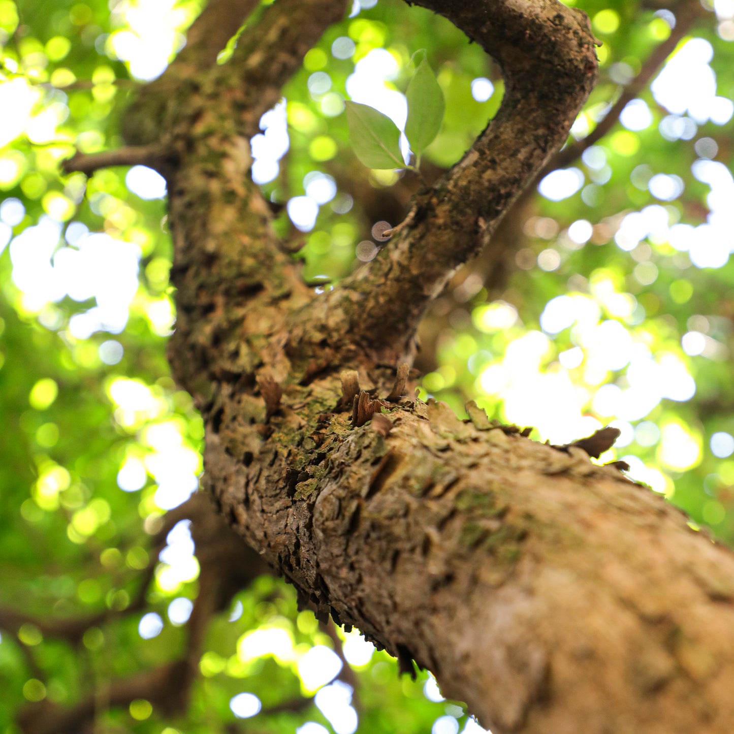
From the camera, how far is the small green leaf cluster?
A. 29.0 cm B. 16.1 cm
A
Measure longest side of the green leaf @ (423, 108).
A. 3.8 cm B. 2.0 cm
A
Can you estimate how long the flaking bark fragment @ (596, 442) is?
1.8 cm
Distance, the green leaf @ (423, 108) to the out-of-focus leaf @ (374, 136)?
2.2 cm
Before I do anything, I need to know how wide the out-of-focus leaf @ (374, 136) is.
1.9 cm
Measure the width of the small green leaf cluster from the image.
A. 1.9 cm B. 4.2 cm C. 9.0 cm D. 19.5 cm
B
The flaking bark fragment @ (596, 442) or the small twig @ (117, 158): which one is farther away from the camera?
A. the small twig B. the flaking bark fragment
A
